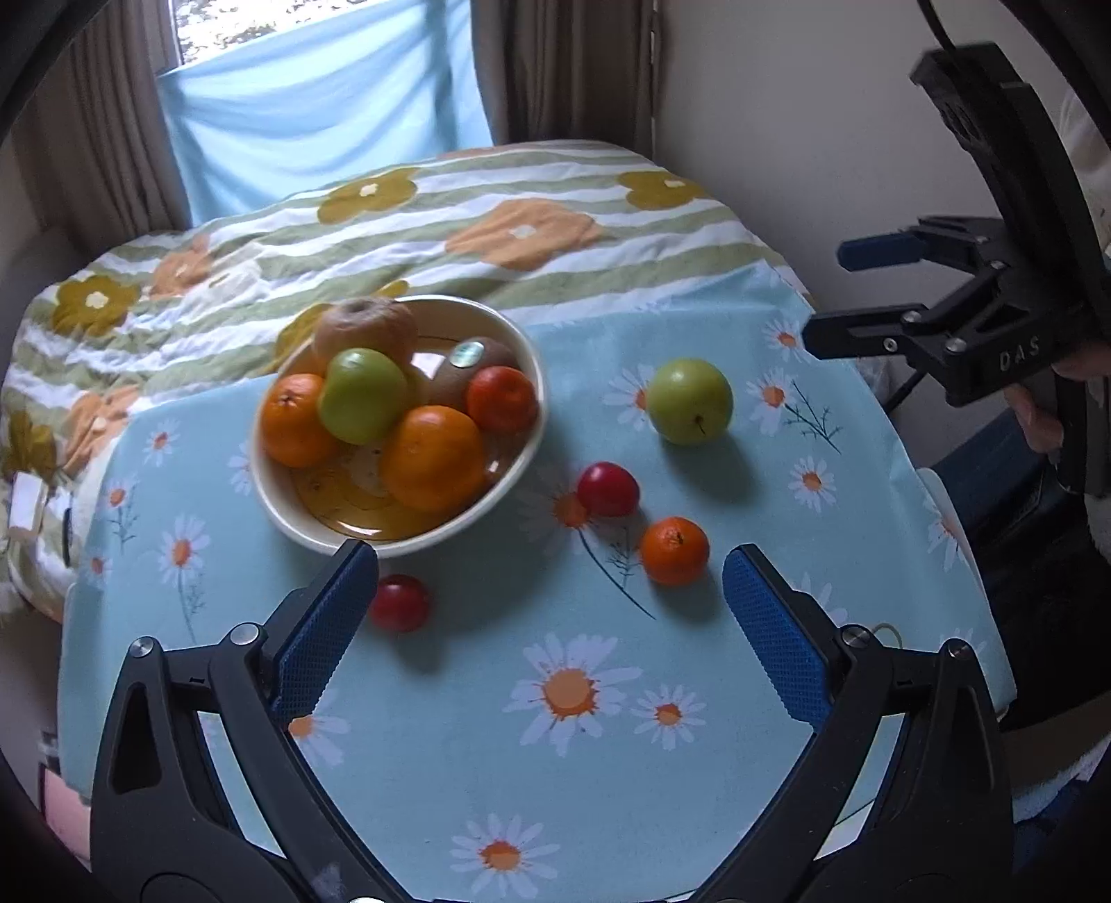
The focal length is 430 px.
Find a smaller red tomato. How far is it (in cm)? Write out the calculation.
Pixel: (607, 490)
Edges: (576, 489), (639, 489)
Apparent size = 639 - 576 = 63 px
Actual size ~ 3.4 cm
Depth = focal length * actual size / apparent size = 430 * 3.4 / 63 = 23.2 cm
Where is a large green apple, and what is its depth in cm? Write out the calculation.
Pixel: (688, 399)
Edges: (689, 358), (689, 444)
Apparent size = 444 - 358 = 86 px
Actual size ~ 5.2 cm
Depth = focal length * actual size / apparent size = 430 * 5.2 / 86 = 26.0 cm
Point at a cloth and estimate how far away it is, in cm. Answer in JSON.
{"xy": [434, 738], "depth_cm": 16.7}
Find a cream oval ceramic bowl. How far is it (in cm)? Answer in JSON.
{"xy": [449, 318], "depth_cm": 30.7}
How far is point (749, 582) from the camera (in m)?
0.10
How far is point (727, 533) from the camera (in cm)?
23.2
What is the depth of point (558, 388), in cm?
29.6
